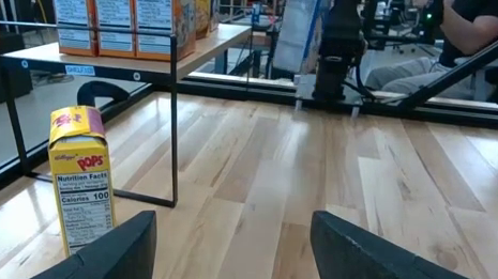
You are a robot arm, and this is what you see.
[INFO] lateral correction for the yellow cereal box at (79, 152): Left
